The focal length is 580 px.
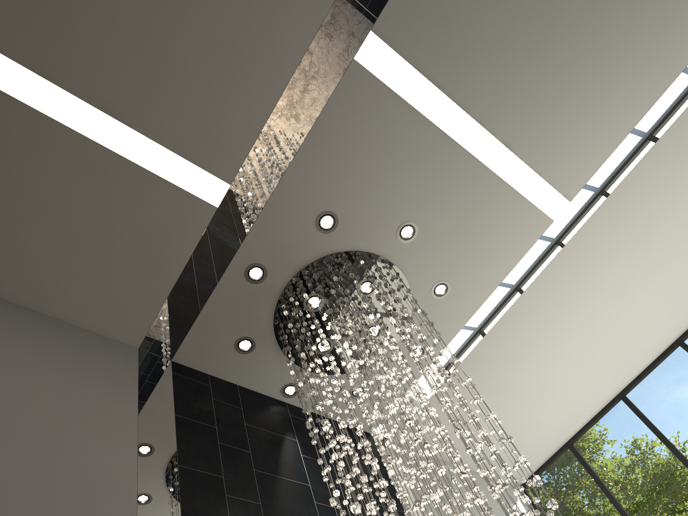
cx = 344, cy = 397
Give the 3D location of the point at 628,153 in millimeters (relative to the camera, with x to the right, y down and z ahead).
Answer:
(2441, -2090, 4970)

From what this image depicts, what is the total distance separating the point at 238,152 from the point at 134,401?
6.52 feet

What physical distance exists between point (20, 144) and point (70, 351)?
56.5 inches

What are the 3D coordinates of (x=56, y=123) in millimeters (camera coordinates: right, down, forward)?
(-1862, -1768, 3748)

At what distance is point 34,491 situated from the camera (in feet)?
10.8

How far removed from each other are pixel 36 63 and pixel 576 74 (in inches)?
148

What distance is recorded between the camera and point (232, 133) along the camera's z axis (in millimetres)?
4054

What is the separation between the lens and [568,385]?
671 centimetres

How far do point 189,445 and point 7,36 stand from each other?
280 cm

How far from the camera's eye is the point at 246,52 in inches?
148

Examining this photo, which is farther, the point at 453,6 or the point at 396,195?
the point at 396,195

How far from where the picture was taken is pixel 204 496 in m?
4.09

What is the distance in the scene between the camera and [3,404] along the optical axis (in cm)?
363

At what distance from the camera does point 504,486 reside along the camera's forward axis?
3176 millimetres

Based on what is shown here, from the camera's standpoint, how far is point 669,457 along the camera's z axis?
635 cm

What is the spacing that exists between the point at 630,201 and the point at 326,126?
2.96 m

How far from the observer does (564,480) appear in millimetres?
7278

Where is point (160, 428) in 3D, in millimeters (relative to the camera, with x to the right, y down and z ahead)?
(-1377, 238, 4343)

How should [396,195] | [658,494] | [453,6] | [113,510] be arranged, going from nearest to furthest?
[113,510]
[453,6]
[396,195]
[658,494]

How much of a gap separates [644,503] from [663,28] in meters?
4.54

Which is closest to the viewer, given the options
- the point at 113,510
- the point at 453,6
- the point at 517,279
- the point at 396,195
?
the point at 113,510

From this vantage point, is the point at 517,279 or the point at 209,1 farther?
the point at 517,279
